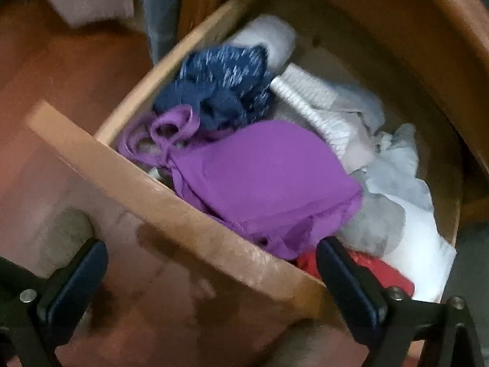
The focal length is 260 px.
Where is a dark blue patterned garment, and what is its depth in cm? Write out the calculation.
Location: (225, 82)
Edges: (164, 87), (269, 87)
Size in the image = 269 − 164 = 105 px
True size ≈ 8.2 cm
Depth = focal length × true size ÷ size in the image = 260 × 8.2 ÷ 105 = 20.3 cm
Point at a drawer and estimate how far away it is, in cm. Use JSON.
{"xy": [329, 36], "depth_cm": 28.1}
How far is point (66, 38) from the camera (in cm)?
54.2
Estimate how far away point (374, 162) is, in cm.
23.6
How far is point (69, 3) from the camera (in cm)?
44.2
